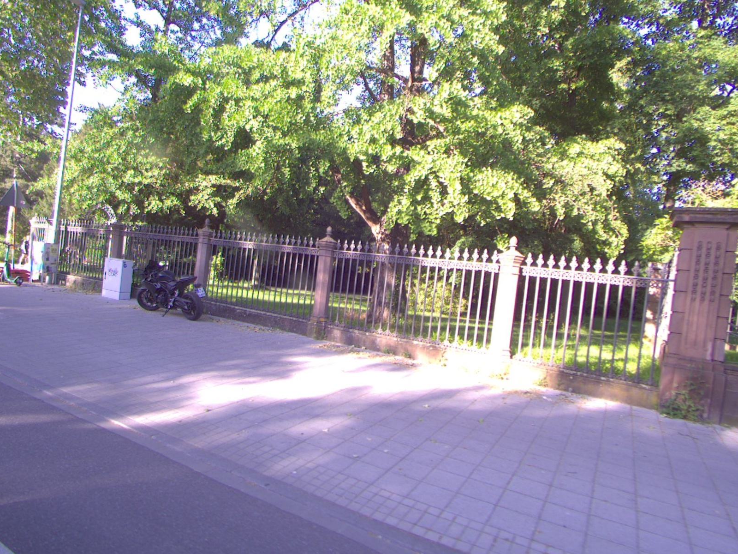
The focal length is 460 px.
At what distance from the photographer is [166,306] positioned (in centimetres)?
1011

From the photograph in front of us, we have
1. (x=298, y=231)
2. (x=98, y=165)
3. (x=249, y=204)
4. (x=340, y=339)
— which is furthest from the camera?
(x=298, y=231)

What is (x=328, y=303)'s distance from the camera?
30.6 feet

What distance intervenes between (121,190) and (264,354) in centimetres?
1102

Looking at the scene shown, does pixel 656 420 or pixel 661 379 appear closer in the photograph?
pixel 656 420

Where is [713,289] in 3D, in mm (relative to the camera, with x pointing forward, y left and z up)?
(6147, -4534, -167)

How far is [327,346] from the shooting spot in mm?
8521

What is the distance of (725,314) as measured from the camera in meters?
6.11

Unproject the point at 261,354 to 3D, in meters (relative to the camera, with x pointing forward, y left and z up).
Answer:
(7.42, 1.77, -1.23)

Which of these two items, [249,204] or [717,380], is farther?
[249,204]

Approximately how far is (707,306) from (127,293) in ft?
40.7

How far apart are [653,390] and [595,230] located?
15.3ft

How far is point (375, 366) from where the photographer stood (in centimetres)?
740

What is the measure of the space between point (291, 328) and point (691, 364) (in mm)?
6858

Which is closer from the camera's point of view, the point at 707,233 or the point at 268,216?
the point at 707,233

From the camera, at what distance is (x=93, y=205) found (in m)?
14.6

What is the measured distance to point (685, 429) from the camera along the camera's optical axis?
5.68 m

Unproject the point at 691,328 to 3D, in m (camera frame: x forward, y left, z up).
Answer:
(6.24, -4.31, -0.67)

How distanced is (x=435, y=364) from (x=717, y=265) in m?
4.20

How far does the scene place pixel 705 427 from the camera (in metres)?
5.86

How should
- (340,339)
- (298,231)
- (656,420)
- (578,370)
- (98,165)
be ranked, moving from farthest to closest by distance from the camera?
(298,231)
(98,165)
(340,339)
(578,370)
(656,420)

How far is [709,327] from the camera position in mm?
6158

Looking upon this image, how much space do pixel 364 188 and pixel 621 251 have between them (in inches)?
230
